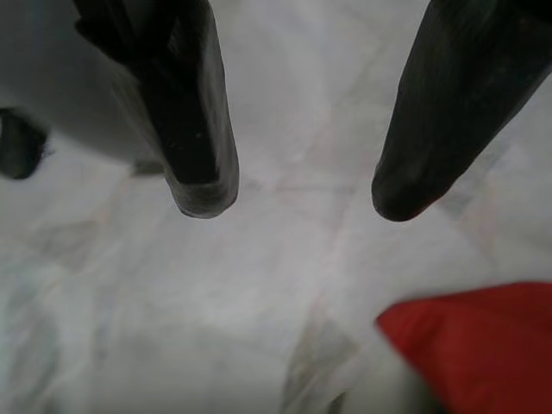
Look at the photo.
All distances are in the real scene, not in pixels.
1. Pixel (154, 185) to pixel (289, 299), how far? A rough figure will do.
32 cm
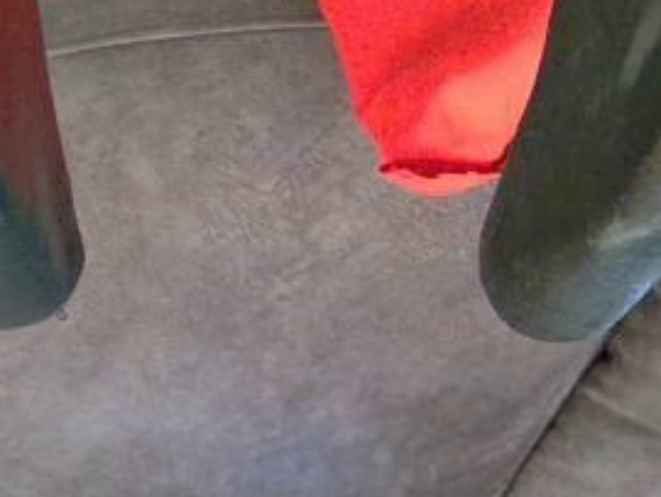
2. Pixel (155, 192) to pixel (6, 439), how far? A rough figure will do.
18 cm
